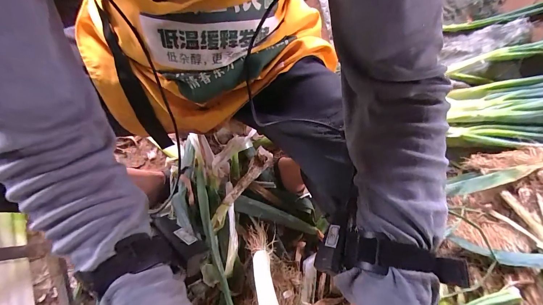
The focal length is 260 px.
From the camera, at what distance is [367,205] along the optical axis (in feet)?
0.843

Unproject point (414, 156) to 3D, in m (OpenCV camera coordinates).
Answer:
(0.134, 0.004, 0.243)

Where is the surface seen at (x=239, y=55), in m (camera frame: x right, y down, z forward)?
(-0.049, -0.151, 0.400)

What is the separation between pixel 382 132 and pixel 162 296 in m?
0.251

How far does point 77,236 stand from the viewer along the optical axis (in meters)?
0.226

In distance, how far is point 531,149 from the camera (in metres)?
0.655

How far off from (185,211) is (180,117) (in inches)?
12.16

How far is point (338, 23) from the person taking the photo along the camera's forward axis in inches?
10.65

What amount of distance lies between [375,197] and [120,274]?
0.238 meters

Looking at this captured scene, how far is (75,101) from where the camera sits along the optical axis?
0.845 ft

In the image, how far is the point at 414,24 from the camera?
21.3cm

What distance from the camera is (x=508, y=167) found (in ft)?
2.191

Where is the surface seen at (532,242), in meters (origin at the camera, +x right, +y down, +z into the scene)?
(0.633, 0.220, 0.627)

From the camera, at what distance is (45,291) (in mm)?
719

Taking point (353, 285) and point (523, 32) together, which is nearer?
point (353, 285)

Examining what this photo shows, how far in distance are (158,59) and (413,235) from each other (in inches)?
15.94

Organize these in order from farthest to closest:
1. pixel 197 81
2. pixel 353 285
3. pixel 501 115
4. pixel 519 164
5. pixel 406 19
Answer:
pixel 501 115 > pixel 519 164 > pixel 197 81 > pixel 353 285 > pixel 406 19

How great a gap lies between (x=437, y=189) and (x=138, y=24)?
1.397ft

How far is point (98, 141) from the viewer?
0.931ft

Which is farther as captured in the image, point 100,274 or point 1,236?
point 1,236

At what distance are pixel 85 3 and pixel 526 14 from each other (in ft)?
4.152

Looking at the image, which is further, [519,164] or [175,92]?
[519,164]

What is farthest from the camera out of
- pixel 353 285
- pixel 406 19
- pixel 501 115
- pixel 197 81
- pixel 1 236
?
pixel 501 115
